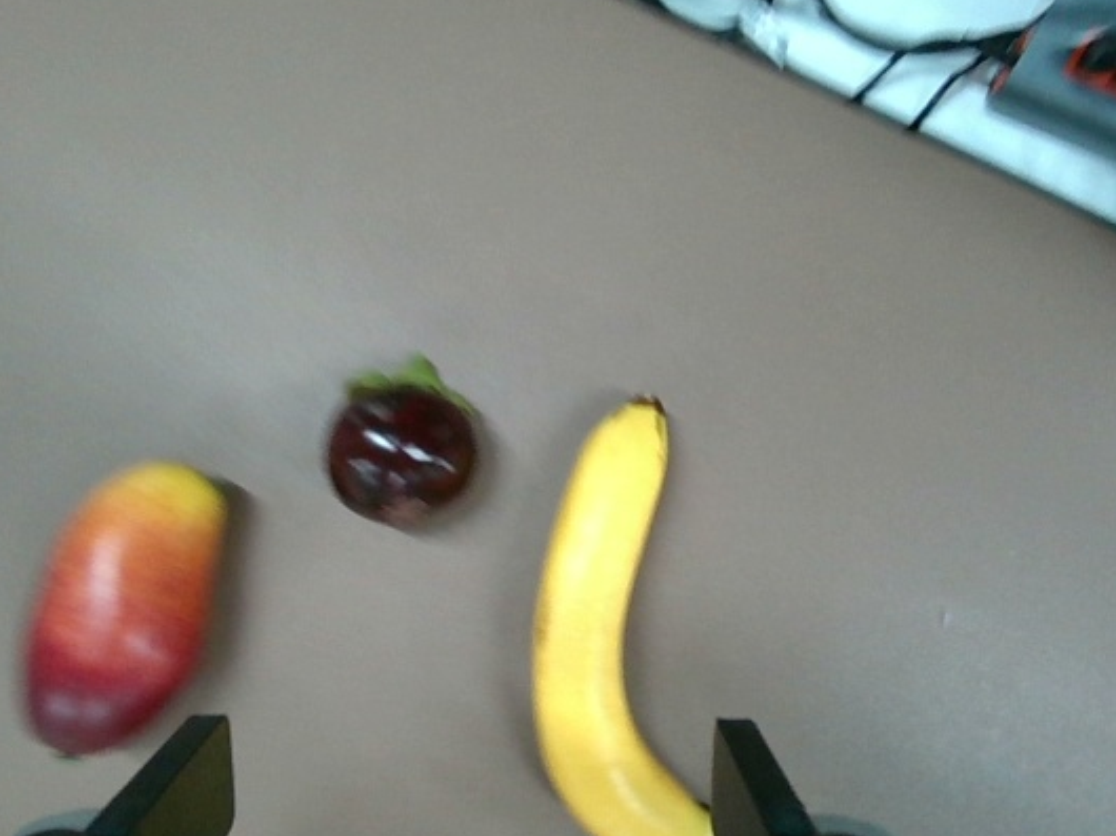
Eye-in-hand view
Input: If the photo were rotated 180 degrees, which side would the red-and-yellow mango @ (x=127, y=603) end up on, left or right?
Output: right
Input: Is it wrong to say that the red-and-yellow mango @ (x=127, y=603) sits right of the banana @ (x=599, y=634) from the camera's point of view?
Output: yes
